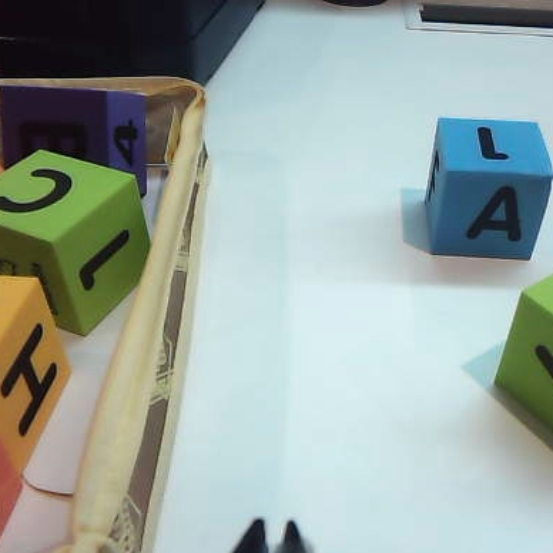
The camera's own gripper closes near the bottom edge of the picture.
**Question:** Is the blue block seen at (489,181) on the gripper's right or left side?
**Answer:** Going by the photo, right.

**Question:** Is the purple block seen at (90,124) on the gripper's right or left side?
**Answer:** Going by the photo, left.

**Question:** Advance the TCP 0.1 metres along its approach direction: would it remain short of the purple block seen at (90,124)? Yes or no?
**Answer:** Yes.

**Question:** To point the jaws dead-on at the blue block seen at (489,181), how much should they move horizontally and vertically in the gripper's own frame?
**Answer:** It's 7.7 centimetres right and 2.2 centimetres down in the gripper's frame.

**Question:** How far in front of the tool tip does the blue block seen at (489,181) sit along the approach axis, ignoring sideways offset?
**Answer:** That'd be 21.8 centimetres.

